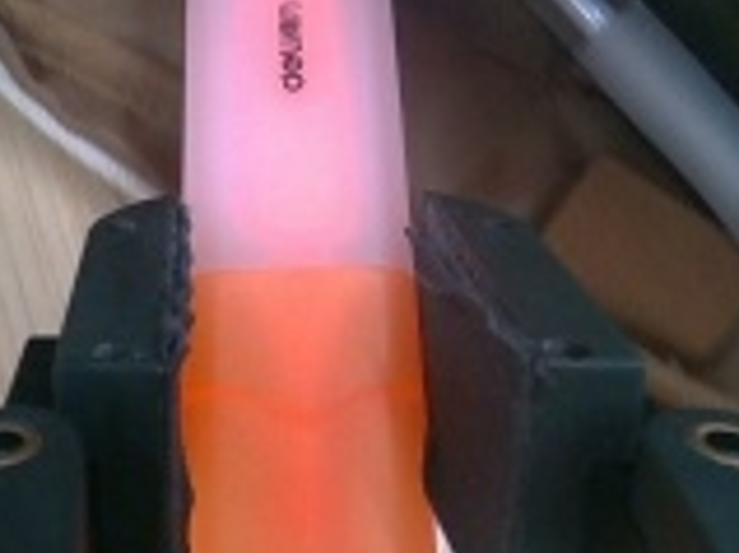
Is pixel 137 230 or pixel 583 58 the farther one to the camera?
pixel 583 58

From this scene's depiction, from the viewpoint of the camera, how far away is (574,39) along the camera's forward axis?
155 millimetres

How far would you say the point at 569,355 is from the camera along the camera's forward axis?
0.236 ft

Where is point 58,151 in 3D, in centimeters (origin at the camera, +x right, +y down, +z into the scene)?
(-5.0, -2.0, 15.5)

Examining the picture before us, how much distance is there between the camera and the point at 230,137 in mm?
96

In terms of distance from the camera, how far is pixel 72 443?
0.066 meters

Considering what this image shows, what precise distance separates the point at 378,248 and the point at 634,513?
1.25 inches

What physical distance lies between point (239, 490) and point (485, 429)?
1.9 cm

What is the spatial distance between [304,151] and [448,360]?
0.084 ft

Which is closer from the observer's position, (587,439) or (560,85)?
(587,439)

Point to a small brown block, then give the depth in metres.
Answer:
(643, 262), 0.141 metres

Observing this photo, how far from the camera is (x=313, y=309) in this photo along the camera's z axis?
8.7 cm

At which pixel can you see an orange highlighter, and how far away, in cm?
[295, 132], 9.7 cm

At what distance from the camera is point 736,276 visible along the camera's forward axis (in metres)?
0.142

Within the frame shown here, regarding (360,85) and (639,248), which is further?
(639,248)

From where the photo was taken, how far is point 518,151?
0.153 meters

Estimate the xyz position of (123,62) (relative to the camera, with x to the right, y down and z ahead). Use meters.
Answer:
(-0.038, -0.033, 0.150)

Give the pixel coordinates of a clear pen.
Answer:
(643,104)

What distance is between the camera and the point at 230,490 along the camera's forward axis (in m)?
0.078
